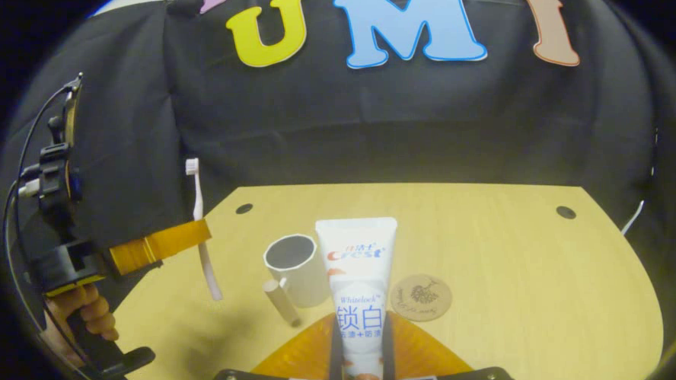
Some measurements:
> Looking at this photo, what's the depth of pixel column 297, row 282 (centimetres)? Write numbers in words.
thirty centimetres
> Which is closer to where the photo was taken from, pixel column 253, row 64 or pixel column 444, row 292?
pixel column 444, row 292
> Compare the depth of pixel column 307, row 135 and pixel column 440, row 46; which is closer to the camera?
pixel column 440, row 46
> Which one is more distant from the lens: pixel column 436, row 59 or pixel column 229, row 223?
pixel column 229, row 223
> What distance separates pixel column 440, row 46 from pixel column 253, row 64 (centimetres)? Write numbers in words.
fifty-nine centimetres
